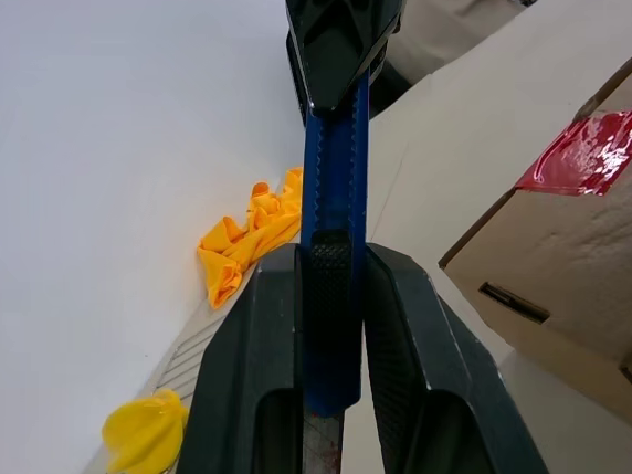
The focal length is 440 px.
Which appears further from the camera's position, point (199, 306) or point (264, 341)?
point (199, 306)

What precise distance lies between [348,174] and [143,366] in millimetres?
598

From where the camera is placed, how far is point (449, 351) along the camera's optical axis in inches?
2.51

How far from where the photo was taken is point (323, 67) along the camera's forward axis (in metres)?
0.096

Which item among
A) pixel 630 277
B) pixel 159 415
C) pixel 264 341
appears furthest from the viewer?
pixel 159 415

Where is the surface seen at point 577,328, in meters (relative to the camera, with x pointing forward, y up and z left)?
(0.139, -0.029, -0.082)

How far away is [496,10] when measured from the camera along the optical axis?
0.840 m

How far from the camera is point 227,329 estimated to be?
68 millimetres

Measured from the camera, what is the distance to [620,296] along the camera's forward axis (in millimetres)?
134

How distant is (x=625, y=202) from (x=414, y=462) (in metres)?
0.140

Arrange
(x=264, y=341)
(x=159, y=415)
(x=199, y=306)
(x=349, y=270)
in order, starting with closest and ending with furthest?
(x=264, y=341) < (x=349, y=270) < (x=159, y=415) < (x=199, y=306)

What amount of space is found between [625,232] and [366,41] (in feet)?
0.391

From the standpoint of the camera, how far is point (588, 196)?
170mm

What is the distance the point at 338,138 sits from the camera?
0.314 feet

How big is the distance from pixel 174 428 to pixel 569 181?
0.370 metres

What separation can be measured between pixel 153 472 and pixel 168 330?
27.2 cm

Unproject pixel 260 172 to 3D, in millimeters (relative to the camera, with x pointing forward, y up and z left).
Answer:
(812, 120, 105)

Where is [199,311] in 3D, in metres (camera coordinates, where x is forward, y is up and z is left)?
(0.669, -0.115, 0.180)

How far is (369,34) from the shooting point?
9.2cm

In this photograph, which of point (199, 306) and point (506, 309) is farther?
point (199, 306)

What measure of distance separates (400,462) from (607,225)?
0.440 ft

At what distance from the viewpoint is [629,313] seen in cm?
12.8

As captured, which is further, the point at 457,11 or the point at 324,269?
the point at 457,11
